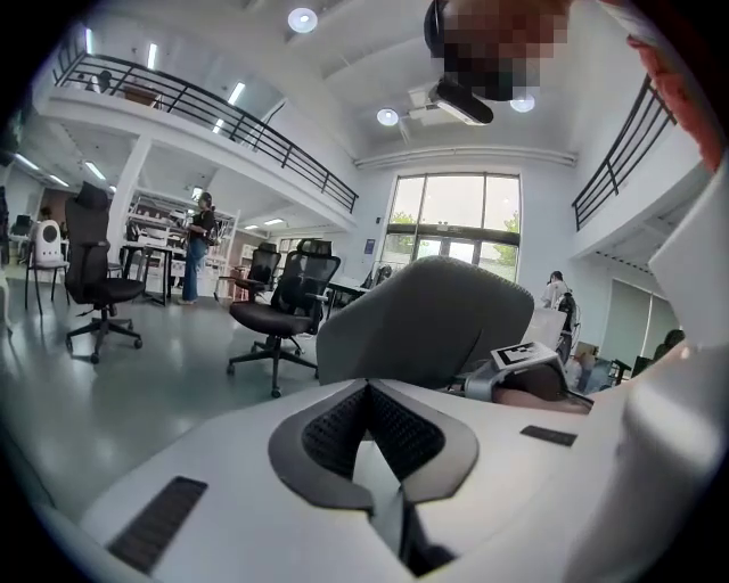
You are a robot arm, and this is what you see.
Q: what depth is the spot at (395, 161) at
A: Its depth is about 446.9 centimetres.
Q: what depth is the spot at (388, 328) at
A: Its depth is about 22.9 centimetres.
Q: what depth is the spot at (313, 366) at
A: Its depth is about 127.6 centimetres.
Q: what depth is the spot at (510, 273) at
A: Its depth is about 340.0 centimetres.
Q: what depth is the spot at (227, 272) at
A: Its depth is about 294.6 centimetres.
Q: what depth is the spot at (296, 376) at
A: Its depth is about 124.5 centimetres.
